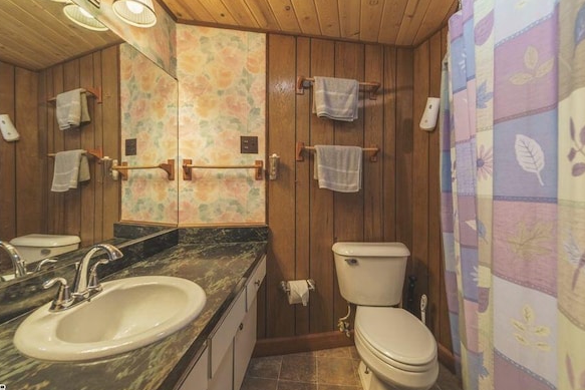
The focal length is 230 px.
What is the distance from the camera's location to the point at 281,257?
5.15 feet

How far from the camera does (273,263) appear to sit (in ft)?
5.13

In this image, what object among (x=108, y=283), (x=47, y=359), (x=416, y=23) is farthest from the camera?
(x=416, y=23)

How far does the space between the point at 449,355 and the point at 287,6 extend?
2.34 meters

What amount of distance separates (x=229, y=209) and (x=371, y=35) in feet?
4.99

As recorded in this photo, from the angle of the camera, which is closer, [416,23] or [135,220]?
[135,220]

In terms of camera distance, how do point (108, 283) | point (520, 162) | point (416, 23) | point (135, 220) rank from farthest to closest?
point (416, 23) → point (135, 220) → point (108, 283) → point (520, 162)

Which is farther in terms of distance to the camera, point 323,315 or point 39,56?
point 323,315

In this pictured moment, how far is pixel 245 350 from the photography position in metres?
1.20

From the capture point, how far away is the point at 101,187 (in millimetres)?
938

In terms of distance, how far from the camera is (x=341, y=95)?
1529 millimetres

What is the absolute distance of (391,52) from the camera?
170 centimetres

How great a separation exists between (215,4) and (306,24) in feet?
1.82

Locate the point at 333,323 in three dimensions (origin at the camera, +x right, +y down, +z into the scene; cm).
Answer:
(29, 92, 165)

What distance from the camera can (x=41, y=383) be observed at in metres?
0.40

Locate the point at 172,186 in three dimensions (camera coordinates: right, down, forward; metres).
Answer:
(-0.76, -0.05, 1.40)

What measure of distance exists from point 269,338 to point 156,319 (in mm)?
991

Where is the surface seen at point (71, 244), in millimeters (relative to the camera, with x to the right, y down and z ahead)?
(-815, 181, 799)

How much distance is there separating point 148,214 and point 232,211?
49 centimetres

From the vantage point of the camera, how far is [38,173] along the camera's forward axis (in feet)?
2.23

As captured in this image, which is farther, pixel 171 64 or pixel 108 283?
pixel 171 64

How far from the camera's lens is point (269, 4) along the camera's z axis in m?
1.28

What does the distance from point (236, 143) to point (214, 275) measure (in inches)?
34.1
